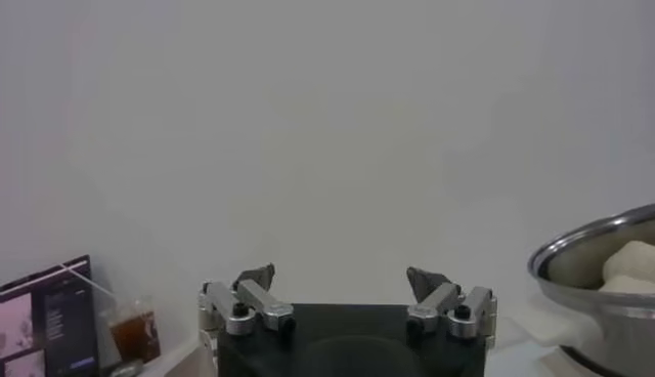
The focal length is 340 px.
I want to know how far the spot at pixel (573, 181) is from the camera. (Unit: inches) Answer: 24.6 inches
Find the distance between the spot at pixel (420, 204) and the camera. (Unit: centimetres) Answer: 66.5 centimetres
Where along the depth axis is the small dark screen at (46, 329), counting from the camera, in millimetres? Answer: 719 millimetres
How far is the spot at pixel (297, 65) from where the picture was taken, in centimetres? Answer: 69.8 centimetres
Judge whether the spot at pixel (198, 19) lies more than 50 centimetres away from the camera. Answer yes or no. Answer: yes
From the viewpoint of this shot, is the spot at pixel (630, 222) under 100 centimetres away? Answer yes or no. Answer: yes
